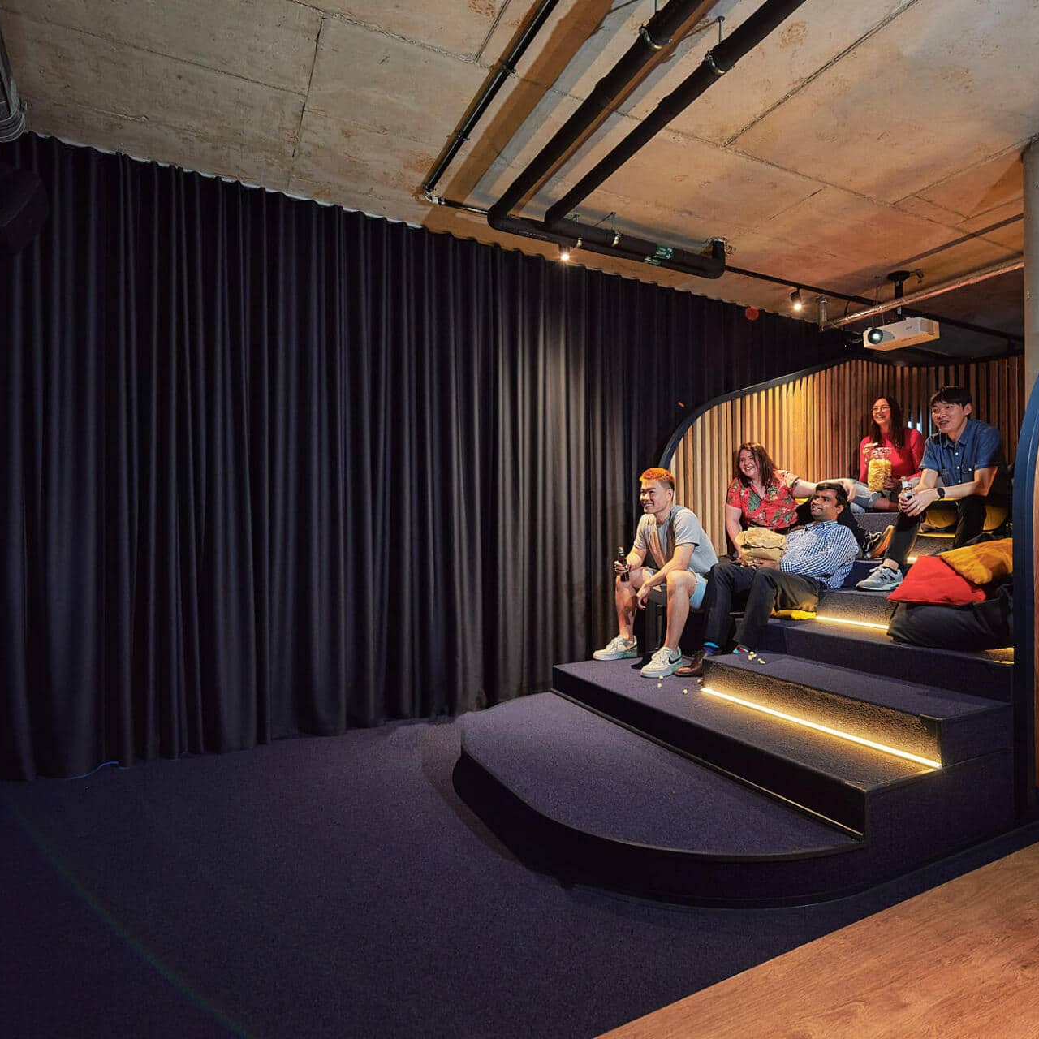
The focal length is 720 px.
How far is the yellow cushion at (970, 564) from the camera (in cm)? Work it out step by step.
Opposite edges: (938, 555), (1012, 540)
Real span: about 33.1 cm
Apparent span = sqrt((1012 - 938)^2 + (555 - 540)^2) = 76 px
Distance from the camera = focal length * real span / apparent span = 720 * 33.1 / 76 = 313.6 cm
